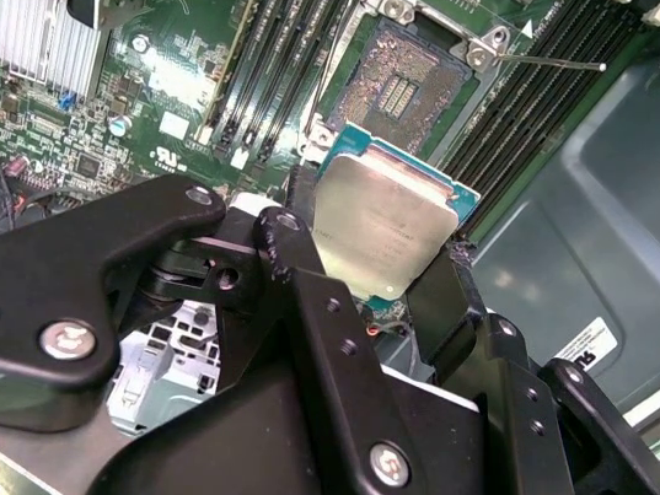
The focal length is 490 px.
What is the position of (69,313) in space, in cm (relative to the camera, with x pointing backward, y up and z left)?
(-6.3, -0.9, 3.4)

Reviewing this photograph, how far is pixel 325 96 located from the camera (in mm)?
245

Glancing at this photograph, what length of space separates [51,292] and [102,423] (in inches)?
0.73

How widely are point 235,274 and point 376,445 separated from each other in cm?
5.6

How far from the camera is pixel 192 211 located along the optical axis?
0.097 meters

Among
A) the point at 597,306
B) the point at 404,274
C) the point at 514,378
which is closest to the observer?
the point at 514,378

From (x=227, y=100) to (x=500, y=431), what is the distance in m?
0.210

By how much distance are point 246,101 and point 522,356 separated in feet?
0.617

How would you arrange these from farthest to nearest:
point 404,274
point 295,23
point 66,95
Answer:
1. point 66,95
2. point 295,23
3. point 404,274

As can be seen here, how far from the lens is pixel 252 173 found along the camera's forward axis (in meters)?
0.272

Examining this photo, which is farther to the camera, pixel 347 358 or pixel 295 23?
pixel 295 23

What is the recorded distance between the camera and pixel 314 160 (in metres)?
0.254

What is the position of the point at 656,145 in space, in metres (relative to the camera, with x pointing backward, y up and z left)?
(-0.204, 0.043, -0.139)

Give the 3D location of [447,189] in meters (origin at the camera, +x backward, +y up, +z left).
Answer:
(-0.142, 0.017, -0.034)

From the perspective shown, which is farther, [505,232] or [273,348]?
[505,232]

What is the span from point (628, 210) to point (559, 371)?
0.125 m

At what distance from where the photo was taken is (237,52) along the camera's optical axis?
23.3 centimetres

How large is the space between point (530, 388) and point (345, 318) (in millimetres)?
41

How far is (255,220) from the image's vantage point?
0.384 ft

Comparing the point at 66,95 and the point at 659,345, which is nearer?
the point at 659,345

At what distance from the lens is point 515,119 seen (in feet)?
0.808

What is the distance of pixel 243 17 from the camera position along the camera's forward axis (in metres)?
0.224

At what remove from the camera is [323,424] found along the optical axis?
0.213 feet
